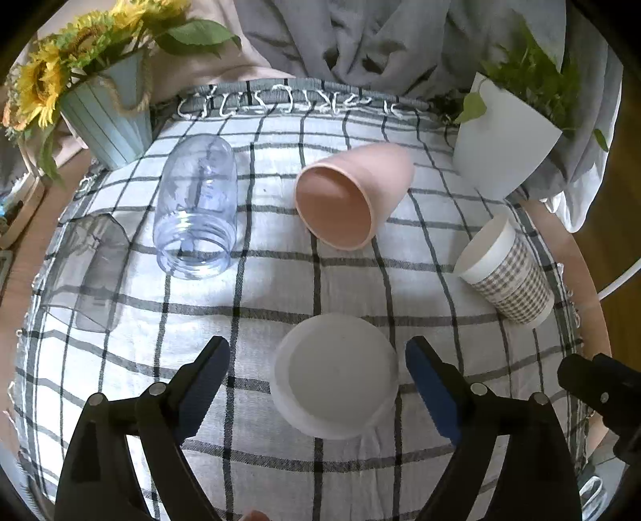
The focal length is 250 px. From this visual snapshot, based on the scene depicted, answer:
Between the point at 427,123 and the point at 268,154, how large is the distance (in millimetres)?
288

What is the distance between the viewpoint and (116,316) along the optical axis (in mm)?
157

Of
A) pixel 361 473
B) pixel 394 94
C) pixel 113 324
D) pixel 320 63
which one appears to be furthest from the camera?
pixel 394 94

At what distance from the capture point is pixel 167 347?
15.3cm

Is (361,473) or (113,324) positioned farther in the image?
(113,324)

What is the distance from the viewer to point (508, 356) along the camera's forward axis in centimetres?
16.7

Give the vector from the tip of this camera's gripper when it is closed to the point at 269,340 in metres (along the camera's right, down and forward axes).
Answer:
(-0.034, 0.013, 0.035)

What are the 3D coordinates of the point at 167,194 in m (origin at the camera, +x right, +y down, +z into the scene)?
(-0.112, -0.057, 0.152)

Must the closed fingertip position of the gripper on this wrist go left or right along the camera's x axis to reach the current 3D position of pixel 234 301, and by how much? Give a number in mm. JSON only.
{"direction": "left", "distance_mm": 62}

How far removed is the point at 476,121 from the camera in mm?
218

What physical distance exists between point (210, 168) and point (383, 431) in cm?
23.3

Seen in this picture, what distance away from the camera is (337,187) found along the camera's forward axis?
20.2 centimetres

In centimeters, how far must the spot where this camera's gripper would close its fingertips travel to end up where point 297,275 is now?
7.1

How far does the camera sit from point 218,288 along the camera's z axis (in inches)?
7.10

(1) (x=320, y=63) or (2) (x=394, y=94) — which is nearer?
(1) (x=320, y=63)

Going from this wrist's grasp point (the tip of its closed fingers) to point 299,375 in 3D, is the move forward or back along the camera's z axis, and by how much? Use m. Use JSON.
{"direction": "back", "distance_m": 0.033}

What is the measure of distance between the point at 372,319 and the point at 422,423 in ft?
0.291

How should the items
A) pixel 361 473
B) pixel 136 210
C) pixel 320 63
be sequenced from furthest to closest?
pixel 320 63 → pixel 136 210 → pixel 361 473

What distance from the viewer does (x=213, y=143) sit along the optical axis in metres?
0.180

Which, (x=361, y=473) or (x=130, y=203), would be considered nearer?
(x=361, y=473)

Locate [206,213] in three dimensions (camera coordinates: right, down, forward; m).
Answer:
(-0.077, -0.041, 0.156)

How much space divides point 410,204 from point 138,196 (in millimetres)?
315

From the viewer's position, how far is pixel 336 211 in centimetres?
21.3

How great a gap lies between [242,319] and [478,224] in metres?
0.274

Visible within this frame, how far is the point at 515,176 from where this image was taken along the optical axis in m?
0.234

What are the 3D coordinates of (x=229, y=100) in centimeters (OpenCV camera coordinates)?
(-14.4, -28.1, 31.3)

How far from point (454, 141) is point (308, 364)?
16.83 inches
